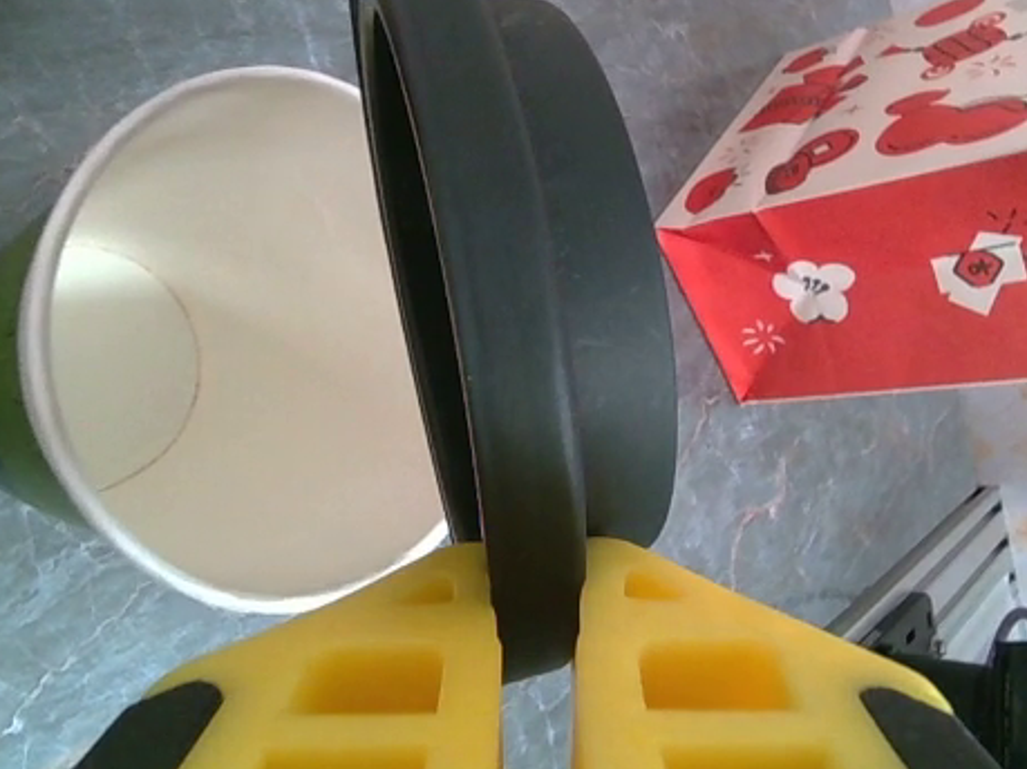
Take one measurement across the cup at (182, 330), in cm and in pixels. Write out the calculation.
Physical span ≈ 7.4 cm
Edge pixels: (138, 109), (238, 608)
Apparent span = sqrt((238 - 138)^2 + (608 - 109)^2) = 509 px
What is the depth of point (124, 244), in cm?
22.2
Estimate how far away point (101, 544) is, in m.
0.217
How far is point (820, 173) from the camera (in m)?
0.377
